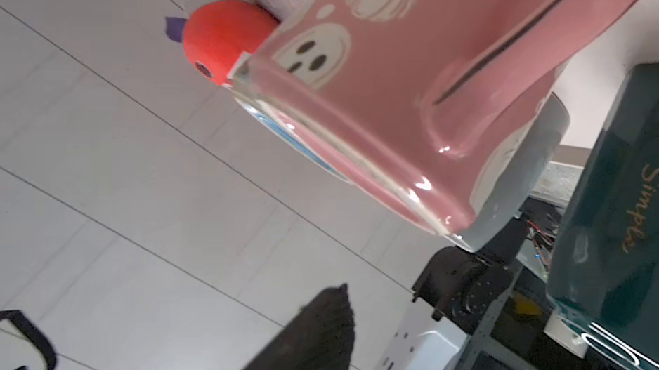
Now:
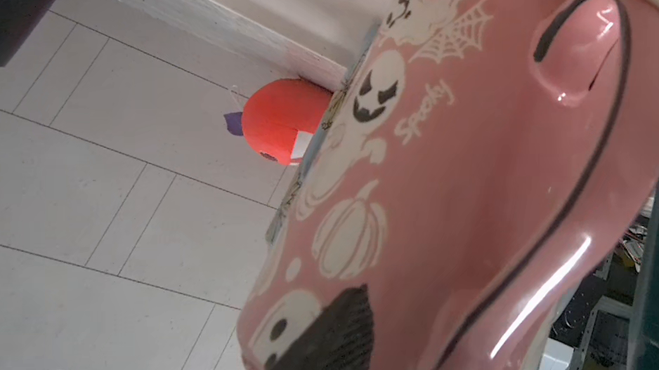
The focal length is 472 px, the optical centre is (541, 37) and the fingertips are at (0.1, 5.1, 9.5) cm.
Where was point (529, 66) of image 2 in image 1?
out of view
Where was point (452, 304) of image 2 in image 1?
[461, 65]
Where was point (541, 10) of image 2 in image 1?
out of view
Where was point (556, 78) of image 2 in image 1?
out of view
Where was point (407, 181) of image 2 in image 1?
out of view
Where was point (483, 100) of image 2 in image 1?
out of view
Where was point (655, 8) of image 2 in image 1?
out of view
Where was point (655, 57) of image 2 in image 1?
out of view
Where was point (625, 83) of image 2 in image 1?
out of view
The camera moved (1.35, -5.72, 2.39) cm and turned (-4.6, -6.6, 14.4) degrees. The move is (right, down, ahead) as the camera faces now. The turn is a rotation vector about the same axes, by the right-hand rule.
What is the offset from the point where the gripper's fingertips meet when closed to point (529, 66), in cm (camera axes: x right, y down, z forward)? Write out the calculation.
Same point in image 1: out of view, so can't triangulate
Depth ~ 13.0 cm
Right of the camera = (x - centre x) * depth / focal length = (529 - 541) * 13.0 / 472 = -0.3 cm
Down from the camera = (y - centre y) * depth / focal length = (66 - 37) * 13.0 / 472 = 0.8 cm
From the fingertips = (right, down, depth) - fingertips = (-0.3, 0.8, 13.0) - (0.1, 5.1, 9.5) = (-0.4, -4.3, 3.5) cm
Between the fingers? no
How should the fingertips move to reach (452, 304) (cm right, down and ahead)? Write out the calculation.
Same point in image 1: (461, 65)
Lens distortion: small
With the camera's turn undone = (461, 65) rotated by (4.6, 6.6, -14.4) degrees = (520, 39)
Parallax in y = 39 - 304 = -265 px
Pixels from centre = 39 - 37 = 2 px
Depth = (focal length * move down - pixels from centre * move ahead) / parallax = (472 * (-5.72) - 2 * 2.39) / (-265) = (-2699.84 - 4.78) / (-265) = -2704.62 / (-265) = 10.2 cm
Right of the camera ~ -1.9 cm
Down from the camera ~ 5.3 cm
From the fingertips = (right, down, depth) - fingertips = (-1.9, 5.3, 10.2) - (0.1, 5.1, 9.5) = (-2.0, 0.2, 0.7) cm
Between the fingers? yes
